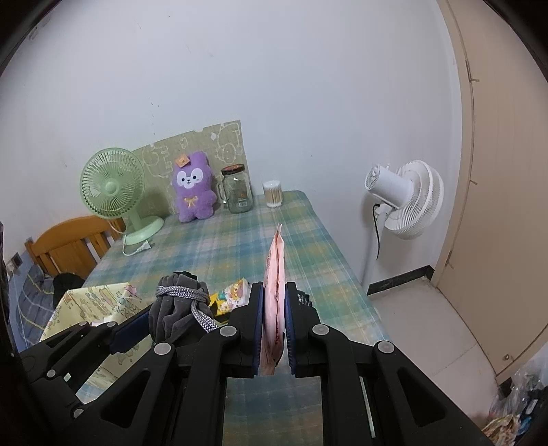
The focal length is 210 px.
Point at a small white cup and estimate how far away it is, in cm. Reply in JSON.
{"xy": [273, 188], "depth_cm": 62.0}
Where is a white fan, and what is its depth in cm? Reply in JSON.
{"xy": [410, 192], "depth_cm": 57.7}
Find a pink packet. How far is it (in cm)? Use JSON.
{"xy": [274, 271], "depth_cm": 12.0}
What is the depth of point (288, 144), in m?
0.672
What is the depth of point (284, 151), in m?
0.681
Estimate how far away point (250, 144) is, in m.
0.658
